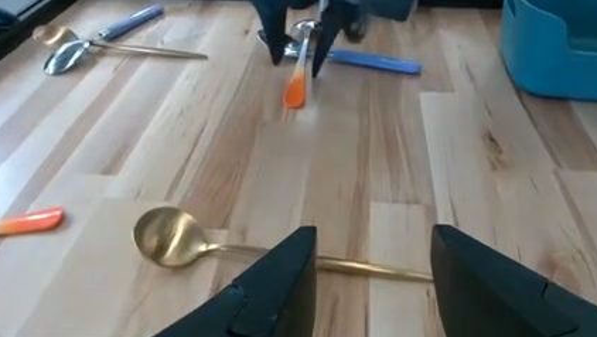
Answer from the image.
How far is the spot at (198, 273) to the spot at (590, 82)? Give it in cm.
34.5cm.

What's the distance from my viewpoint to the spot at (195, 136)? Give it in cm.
36.9cm.

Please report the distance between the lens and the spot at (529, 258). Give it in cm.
26.1cm.

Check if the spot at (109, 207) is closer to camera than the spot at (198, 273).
No.

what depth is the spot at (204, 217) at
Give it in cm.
30.2cm.

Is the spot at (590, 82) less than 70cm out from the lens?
Yes.

